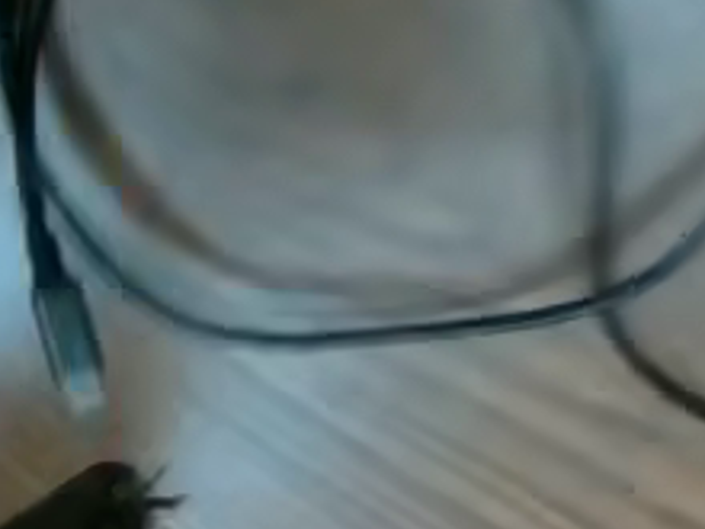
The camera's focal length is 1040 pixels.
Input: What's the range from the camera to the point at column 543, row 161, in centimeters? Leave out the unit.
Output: 26.6
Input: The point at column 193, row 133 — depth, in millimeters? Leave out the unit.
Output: 271
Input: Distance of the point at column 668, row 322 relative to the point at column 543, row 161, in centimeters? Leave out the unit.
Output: 6.0
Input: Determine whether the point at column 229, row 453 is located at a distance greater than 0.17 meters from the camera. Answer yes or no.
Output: yes
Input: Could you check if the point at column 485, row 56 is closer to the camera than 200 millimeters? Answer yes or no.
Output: no
